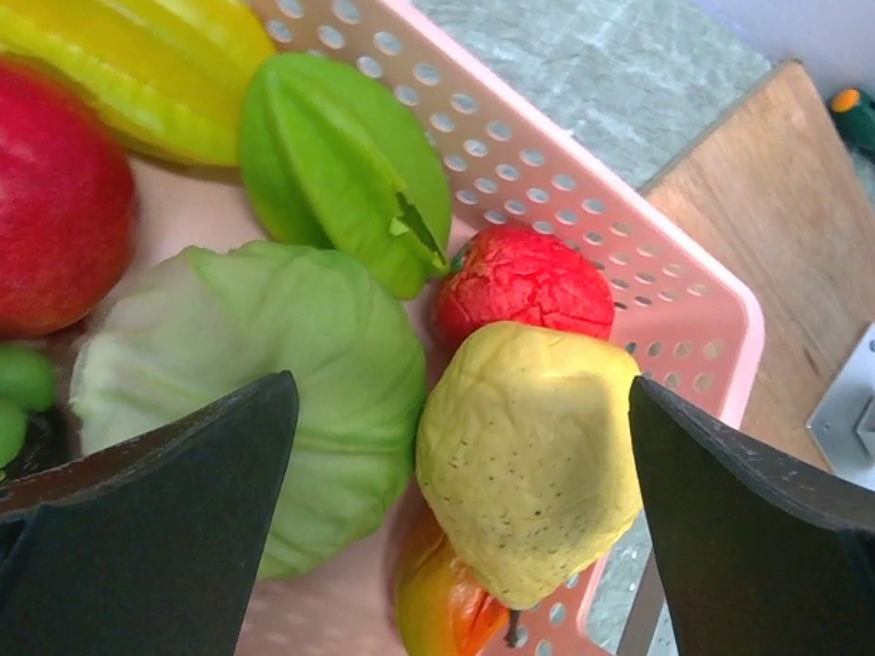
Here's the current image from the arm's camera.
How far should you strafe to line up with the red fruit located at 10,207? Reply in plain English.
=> Relative to the jaws, the side-to-side position of the red fruit located at 10,207 is 104 millimeters left.
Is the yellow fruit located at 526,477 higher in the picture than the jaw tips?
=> No.
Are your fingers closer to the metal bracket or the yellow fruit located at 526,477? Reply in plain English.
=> Measured against the metal bracket and the yellow fruit located at 526,477, the gripper tips sit closer to the yellow fruit.
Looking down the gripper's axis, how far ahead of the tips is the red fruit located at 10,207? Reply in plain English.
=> The remaining forward travel before the fingers are even with the red fruit located at 10,207 is 26 millimeters.
